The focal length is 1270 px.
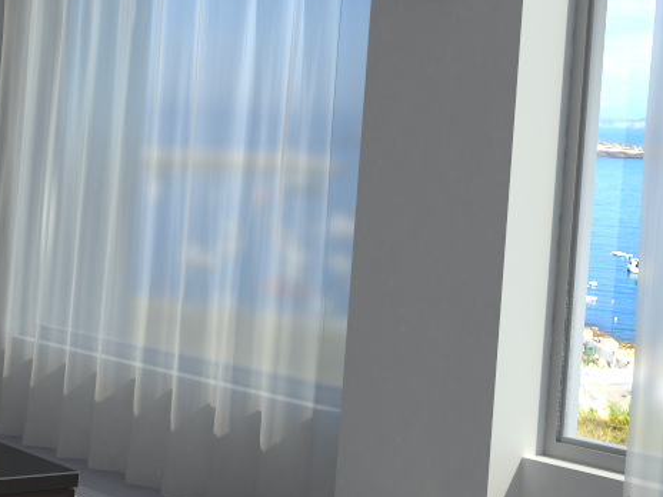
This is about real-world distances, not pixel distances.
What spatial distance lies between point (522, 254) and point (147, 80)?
8.23 feet

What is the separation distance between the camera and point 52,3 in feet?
21.8

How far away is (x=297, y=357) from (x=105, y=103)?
6.25 feet

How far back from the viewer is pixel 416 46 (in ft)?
14.2

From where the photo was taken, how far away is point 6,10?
6956mm

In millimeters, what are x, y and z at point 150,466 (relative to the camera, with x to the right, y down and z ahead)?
(-778, 949, 5678)

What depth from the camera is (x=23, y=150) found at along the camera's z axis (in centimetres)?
671

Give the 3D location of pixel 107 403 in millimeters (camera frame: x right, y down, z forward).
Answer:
(-1007, 705, 5948)

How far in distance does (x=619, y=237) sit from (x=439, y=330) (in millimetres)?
671

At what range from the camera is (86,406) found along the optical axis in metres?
6.18

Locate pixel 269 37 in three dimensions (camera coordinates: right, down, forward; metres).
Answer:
(-0.24, -0.84, 5.13)

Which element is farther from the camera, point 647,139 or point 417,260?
point 417,260

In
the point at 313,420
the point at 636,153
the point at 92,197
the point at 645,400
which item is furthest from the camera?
the point at 92,197

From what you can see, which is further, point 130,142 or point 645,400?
point 130,142

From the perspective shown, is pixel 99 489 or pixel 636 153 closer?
pixel 636 153

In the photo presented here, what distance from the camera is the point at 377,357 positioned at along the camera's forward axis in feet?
14.4

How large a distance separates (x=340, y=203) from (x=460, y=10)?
0.90m

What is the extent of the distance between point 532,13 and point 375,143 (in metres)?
0.79

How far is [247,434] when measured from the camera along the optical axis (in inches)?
203

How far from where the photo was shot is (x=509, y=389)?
400cm

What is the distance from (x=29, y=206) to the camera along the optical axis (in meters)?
6.68

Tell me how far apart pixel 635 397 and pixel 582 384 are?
0.37 metres

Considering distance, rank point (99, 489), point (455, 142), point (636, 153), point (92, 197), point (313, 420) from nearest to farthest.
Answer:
point (636, 153) → point (455, 142) → point (313, 420) → point (99, 489) → point (92, 197)
